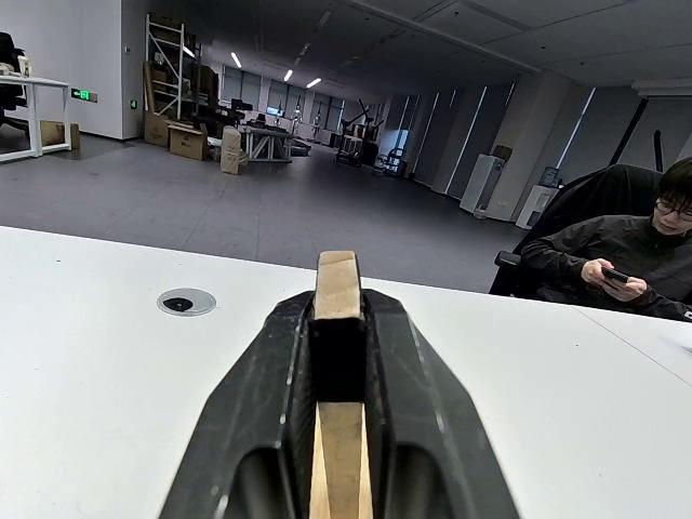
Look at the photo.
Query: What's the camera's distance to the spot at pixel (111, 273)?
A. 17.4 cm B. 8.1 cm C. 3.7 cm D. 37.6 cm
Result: D
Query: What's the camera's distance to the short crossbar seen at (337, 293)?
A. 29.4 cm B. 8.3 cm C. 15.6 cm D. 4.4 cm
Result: B
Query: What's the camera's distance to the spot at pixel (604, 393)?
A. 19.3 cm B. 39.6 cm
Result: B
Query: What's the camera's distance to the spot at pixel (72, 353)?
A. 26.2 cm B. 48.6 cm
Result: A
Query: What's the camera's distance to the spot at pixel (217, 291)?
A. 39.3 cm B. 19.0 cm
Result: A
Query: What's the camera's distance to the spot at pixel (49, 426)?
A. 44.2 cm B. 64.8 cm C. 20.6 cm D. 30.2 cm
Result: C
